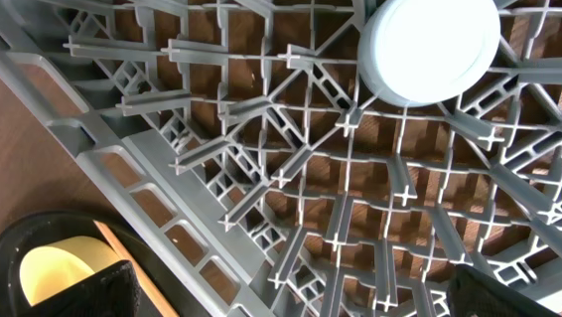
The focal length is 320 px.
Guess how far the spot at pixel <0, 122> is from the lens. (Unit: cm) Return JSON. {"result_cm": 38.7}
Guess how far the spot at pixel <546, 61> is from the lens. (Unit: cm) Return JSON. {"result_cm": 20.2}
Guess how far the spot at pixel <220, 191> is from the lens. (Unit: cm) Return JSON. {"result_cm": 30.8}
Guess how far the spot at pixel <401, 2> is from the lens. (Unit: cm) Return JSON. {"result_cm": 14.7}
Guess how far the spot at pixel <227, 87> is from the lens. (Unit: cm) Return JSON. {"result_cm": 28.7}
